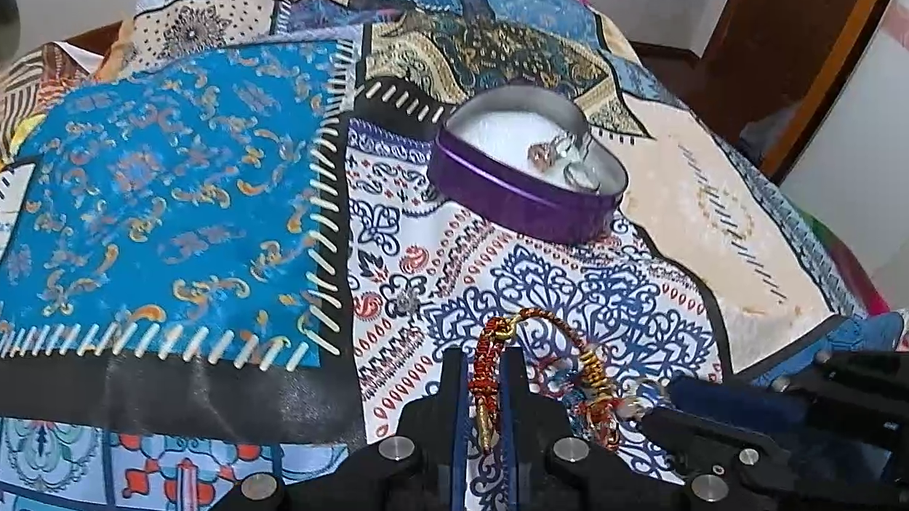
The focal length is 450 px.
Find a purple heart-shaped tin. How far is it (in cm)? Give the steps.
Pixel: (522, 196)
Endpoints: (445, 121), (620, 200)
Size in pixels = √((620 − 445)² + (200 − 121)²) = 192 px
Actual size ≈ 9.6 cm
Depth = focal length × actual size ÷ size in pixels = 450 × 9.6 ÷ 192 = 22.5 cm
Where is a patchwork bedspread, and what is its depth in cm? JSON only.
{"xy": [158, 218], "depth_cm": 16.6}
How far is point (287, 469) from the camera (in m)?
0.130
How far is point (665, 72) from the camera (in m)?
1.933
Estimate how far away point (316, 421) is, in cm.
14.5
